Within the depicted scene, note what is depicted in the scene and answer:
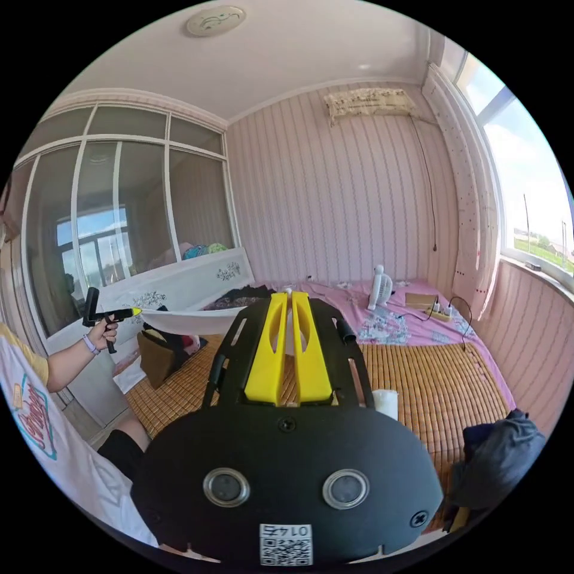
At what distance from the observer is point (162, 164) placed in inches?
44.59

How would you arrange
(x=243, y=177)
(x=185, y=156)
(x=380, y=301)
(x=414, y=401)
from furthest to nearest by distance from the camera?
1. (x=243, y=177)
2. (x=185, y=156)
3. (x=380, y=301)
4. (x=414, y=401)

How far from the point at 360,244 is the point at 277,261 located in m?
0.997

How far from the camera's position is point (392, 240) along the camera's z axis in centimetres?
146.9

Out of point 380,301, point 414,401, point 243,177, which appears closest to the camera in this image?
point 414,401

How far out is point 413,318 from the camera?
2.864 ft

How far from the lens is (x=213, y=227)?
1886 mm

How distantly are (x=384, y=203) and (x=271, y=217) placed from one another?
50.36 inches

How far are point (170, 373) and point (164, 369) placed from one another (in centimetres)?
3.9

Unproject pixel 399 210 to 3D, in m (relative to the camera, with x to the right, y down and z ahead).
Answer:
(1.123, -0.822, 1.334)

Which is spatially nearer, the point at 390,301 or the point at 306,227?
the point at 390,301

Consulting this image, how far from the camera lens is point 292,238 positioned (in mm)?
1897

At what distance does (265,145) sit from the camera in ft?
5.260

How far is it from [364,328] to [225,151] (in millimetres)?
2669

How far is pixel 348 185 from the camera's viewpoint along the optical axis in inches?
57.59

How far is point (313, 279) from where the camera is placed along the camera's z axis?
1950 mm

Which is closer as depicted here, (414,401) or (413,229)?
(414,401)

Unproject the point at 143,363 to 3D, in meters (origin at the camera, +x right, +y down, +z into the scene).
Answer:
(-0.838, 0.411, 0.715)

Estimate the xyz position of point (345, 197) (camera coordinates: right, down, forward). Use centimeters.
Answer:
(61.2, -99.4, 152.2)

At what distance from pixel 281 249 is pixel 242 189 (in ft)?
3.216

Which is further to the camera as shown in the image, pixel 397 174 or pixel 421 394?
pixel 397 174

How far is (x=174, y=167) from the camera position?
4.138ft

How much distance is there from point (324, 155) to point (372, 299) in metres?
1.581
